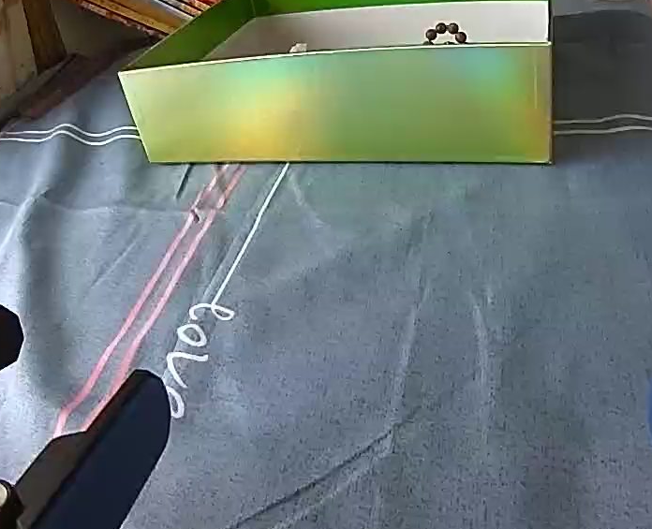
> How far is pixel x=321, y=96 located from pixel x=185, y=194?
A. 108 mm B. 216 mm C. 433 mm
A
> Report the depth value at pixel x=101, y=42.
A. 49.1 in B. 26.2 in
B
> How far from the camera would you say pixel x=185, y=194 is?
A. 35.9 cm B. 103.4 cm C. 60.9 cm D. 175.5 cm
A
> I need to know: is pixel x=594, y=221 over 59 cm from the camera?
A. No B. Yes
A
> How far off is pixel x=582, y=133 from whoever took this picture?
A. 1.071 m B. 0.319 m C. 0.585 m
B
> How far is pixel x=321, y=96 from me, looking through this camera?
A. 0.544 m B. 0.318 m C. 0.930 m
B
